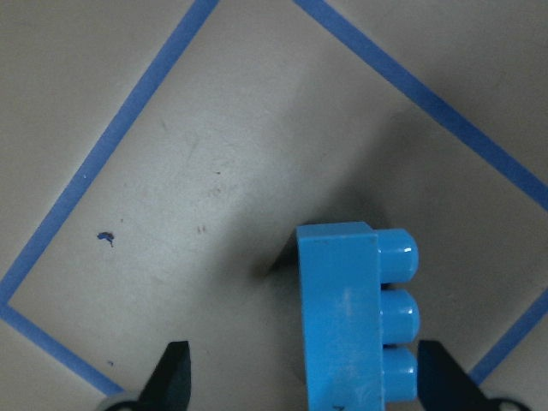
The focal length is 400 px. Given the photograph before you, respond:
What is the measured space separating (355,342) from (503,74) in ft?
0.467

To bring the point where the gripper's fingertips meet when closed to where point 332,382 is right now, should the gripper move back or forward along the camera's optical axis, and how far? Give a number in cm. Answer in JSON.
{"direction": "forward", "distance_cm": 2.1}

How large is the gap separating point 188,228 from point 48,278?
0.260 feet

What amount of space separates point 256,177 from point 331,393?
107 millimetres

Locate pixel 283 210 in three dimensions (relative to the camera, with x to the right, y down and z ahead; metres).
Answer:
(0.003, 0.003, 0.198)

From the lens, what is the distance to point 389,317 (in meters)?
0.184

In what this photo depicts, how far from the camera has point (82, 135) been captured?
0.194m

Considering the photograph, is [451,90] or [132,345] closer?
[451,90]

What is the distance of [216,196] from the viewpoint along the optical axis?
19.8cm

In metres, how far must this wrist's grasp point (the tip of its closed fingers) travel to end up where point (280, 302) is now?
0.047

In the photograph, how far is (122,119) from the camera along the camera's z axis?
0.634 feet

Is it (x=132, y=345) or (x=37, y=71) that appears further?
(x=132, y=345)

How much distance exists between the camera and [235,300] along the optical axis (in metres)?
0.205

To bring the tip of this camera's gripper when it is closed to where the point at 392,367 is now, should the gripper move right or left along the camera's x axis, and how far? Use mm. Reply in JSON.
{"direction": "right", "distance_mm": 43}

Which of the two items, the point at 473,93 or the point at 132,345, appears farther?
the point at 132,345

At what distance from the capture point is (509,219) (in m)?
0.195

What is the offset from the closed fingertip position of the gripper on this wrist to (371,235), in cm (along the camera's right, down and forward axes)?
(2.8, -4.5, 1.0)

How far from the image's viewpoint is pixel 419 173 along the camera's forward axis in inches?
7.59

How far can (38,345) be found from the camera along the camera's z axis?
213 mm

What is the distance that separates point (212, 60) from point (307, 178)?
72 mm

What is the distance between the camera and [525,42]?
0.598 feet

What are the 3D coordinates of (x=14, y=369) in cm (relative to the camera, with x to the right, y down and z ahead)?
(-14.3, 8.9, 21.3)

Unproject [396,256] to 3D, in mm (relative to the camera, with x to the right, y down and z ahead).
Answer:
(54, 23, 178)

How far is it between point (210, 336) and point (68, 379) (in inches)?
3.28

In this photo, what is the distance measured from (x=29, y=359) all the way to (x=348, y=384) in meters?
0.169
